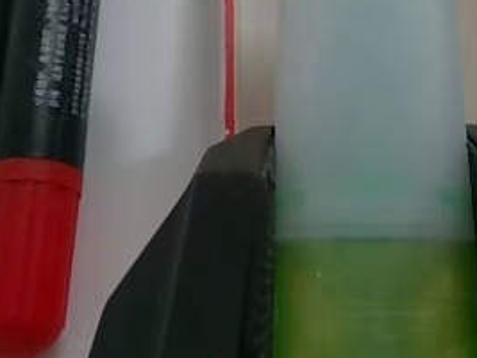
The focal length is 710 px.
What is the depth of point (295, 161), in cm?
8.9
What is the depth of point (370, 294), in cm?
8.1
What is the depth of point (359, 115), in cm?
8.9
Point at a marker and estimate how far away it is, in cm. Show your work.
Location: (33, 172)
Opposite edges: (3, 68), (90, 79)
Apparent size = √((90 − 3)² + (79 − 68)²) = 88 px
Real size ≈ 1.7 cm
Distance from the camera = focal length × real size ÷ apparent size = 710 × 1.7 ÷ 88 = 13.7 cm
